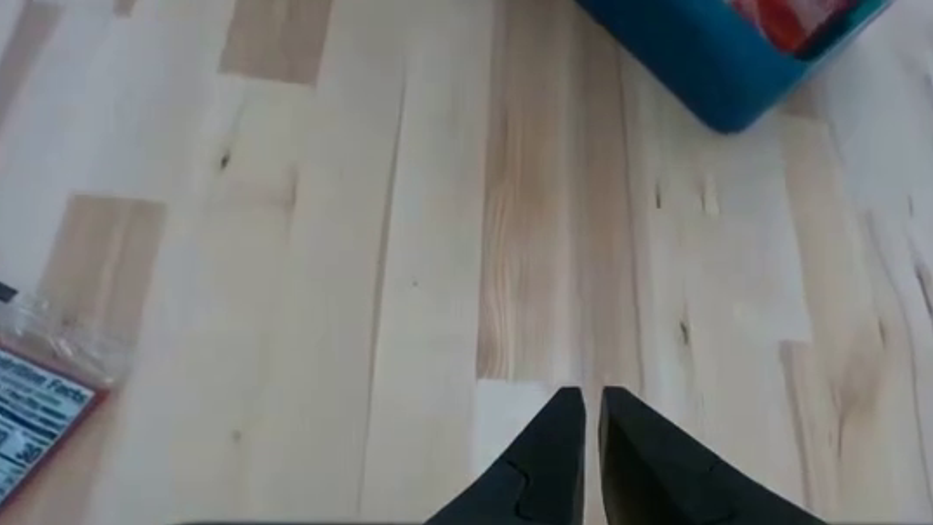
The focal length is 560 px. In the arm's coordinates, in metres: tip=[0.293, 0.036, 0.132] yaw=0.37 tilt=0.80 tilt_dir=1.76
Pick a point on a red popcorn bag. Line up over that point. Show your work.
Red popcorn bag: at (789, 26)
Going straight down, the gripper lands at: (503, 495)
Offset right in the image ~ 0.134 m
Offset up in the image ~ 0.226 m
Image right, in the arm's axes = (cos(yaw), sin(yaw)) = (cos(0.37), sin(0.37)) = (0.932, 0.362)
Image up, in the arm's axes = (-sin(yaw), cos(yaw)) = (-0.362, 0.932)
Move = offset right * image right + offset up * image up = 0.134 * (0.932, 0.362) + 0.226 * (-0.362, 0.932) = (0.043, 0.259) m
New position = tip + move = (0.293, 0.036) + (0.043, 0.259) = (0.336, 0.295) m
Length of the move = sqrt(0.043**2 + 0.259**2) = 0.263 m
Lined up before moving (within 0.02 m)? 0.263 >= 0.02, so no
